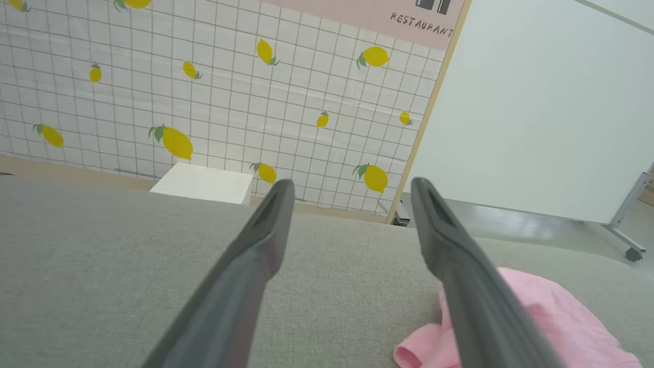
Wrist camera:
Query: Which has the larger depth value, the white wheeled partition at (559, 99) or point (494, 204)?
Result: point (494, 204)
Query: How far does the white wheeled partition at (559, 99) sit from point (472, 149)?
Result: 34.5 cm
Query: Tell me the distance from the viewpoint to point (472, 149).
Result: 105.1 cm
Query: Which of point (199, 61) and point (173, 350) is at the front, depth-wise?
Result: point (173, 350)
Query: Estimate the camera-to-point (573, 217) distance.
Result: 125.4 cm
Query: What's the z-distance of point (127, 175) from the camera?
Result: 89.1 cm
